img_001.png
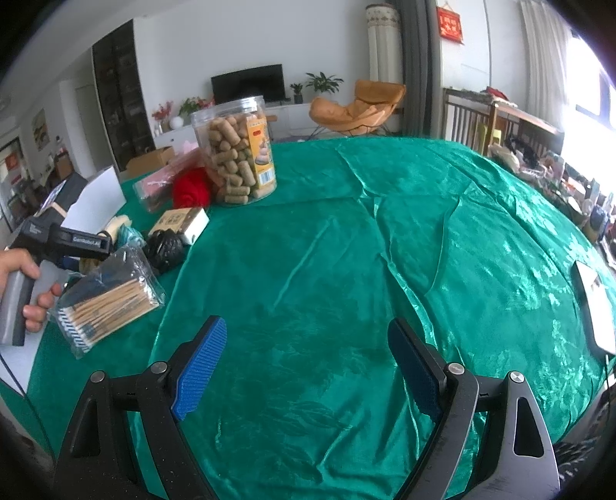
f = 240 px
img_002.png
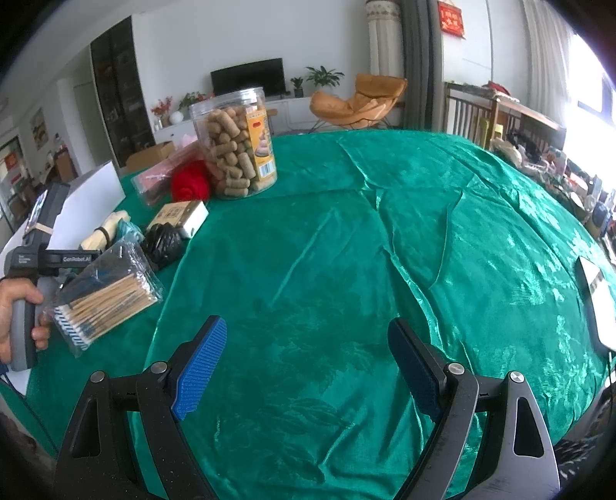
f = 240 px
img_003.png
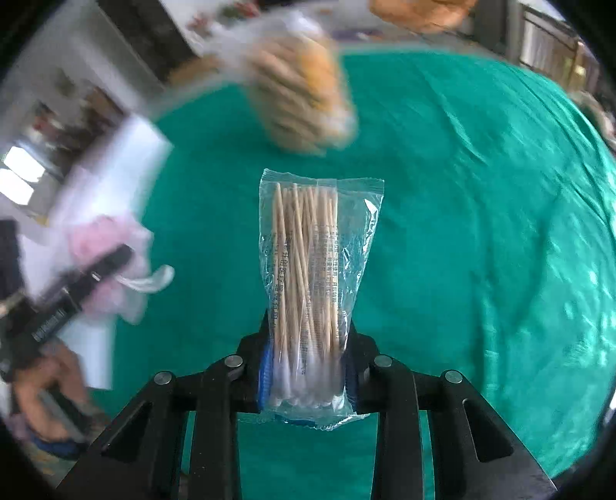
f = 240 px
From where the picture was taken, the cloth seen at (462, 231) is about 21 cm away.
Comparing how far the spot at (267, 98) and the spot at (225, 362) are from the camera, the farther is the spot at (267, 98).
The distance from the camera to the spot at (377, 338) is 20 cm.
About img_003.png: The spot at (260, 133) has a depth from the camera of 35 cm.
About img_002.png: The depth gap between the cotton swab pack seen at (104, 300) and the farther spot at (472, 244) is 4 cm.
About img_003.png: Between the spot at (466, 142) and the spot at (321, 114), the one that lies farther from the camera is the spot at (466, 142).
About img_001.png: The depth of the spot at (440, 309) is 17 cm.
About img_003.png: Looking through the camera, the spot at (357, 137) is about 29 cm away.
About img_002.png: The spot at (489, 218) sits 25 cm from the camera.
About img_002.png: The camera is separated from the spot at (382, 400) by 12 cm.
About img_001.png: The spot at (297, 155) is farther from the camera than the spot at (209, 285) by 26 cm.
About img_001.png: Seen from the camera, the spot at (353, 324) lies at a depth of 18 cm.
